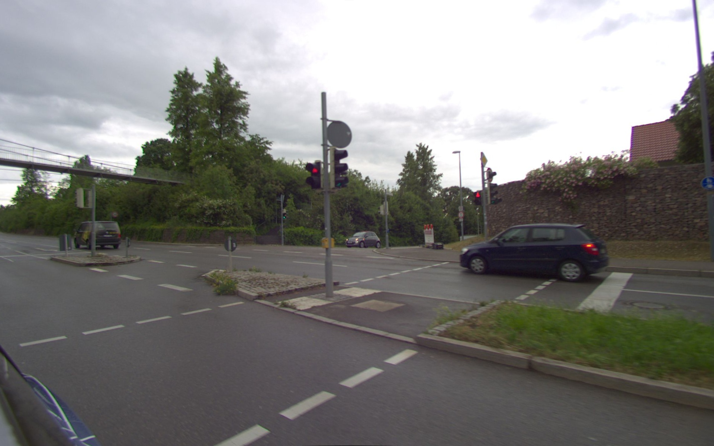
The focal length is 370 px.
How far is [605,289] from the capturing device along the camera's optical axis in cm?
833

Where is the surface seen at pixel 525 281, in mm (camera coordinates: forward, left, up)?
(9659, -4536, -1502)

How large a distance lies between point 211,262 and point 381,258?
301 inches

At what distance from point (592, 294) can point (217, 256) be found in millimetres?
16764

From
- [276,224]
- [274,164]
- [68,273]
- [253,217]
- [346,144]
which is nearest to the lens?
[346,144]

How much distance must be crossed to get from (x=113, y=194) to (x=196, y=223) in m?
22.0

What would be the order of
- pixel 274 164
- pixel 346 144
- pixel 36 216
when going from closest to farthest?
pixel 346 144, pixel 274 164, pixel 36 216

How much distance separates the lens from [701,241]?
14.0m

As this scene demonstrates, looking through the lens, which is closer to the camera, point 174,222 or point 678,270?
point 678,270

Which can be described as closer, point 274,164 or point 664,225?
point 664,225

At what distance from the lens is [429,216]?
48693mm

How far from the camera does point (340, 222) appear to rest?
38.4 m

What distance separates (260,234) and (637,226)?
30733 millimetres

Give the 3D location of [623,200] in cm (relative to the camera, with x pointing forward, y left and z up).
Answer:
(1585, -1160, 88)

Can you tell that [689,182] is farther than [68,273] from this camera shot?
Yes

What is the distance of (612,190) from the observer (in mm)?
16081

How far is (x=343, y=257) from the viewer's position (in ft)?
58.1

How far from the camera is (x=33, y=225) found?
7801 cm

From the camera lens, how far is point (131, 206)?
41.5 meters

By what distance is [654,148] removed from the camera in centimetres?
2644

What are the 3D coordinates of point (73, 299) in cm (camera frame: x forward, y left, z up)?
(792, 593, -160)

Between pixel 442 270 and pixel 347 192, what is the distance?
33.8m

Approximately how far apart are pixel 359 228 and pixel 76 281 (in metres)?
30.7
